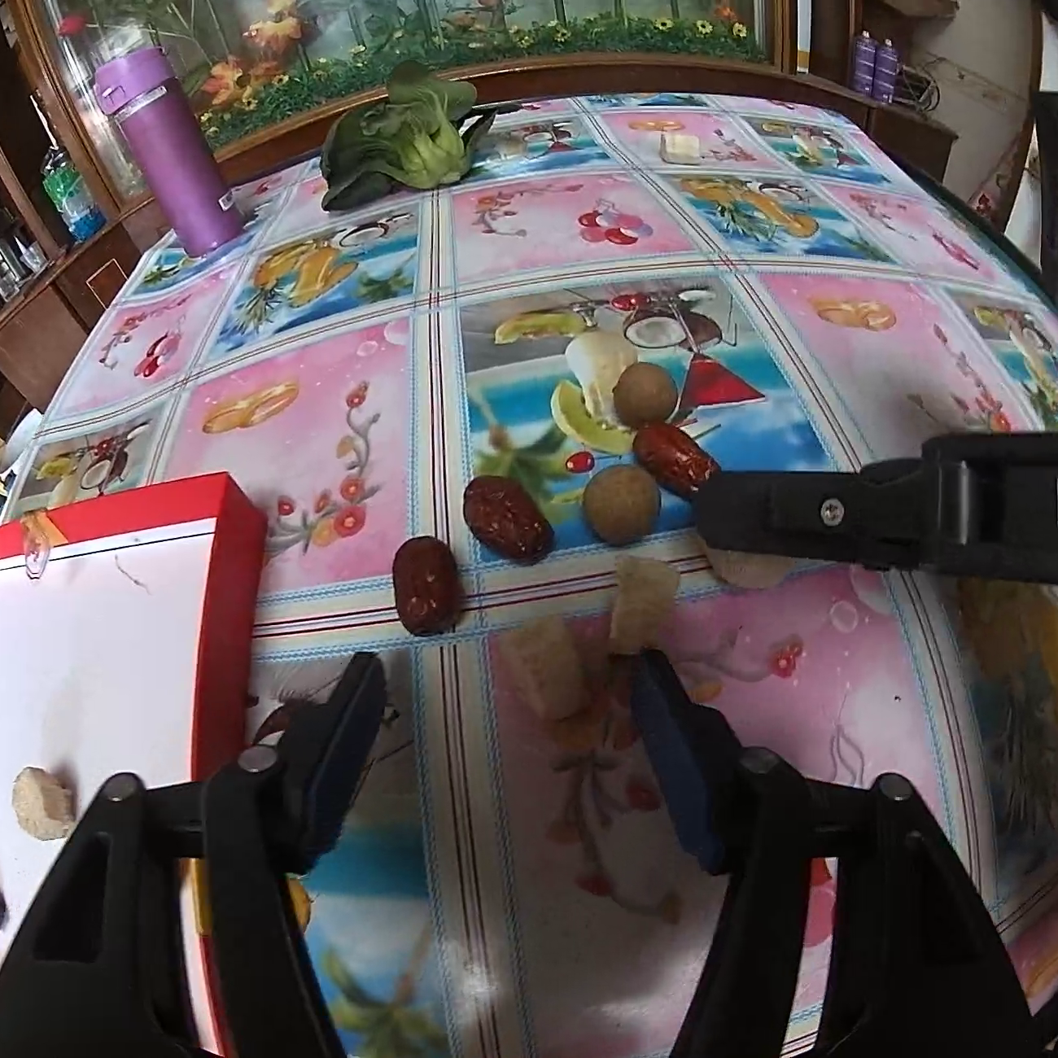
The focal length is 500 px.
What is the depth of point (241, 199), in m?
0.395
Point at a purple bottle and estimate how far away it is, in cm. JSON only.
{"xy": [192, 207], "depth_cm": 29.4}
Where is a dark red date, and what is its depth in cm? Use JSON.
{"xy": [500, 512], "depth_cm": 13.7}
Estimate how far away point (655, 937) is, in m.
0.089
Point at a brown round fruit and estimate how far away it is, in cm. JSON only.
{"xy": [622, 497], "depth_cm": 12.7}
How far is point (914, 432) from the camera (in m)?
0.146
